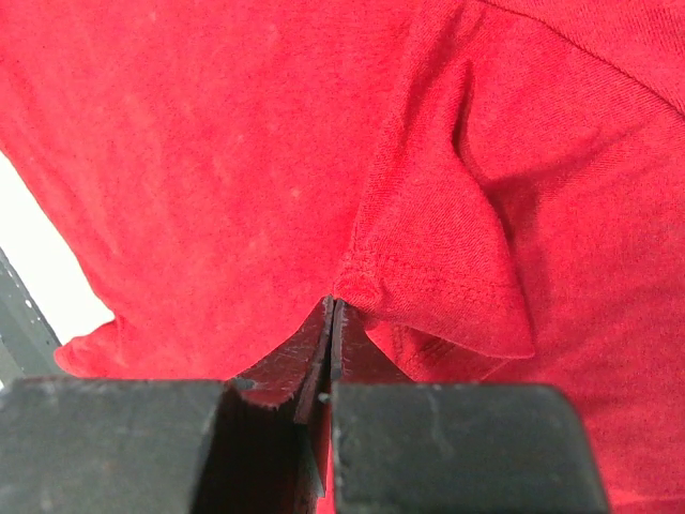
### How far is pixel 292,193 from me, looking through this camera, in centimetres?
18 centimeters or so.

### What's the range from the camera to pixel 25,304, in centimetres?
It's about 32 centimeters away.

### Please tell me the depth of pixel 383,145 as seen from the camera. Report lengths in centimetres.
Approximately 14 centimeters.

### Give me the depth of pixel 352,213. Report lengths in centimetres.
I'd estimate 17 centimeters.

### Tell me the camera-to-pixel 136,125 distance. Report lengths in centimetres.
I'd estimate 21 centimeters.

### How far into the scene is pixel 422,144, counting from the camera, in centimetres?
The depth is 14 centimeters.

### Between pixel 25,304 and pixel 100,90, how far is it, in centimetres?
I'd say 21 centimeters.

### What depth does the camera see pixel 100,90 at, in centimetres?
About 21 centimeters from the camera.

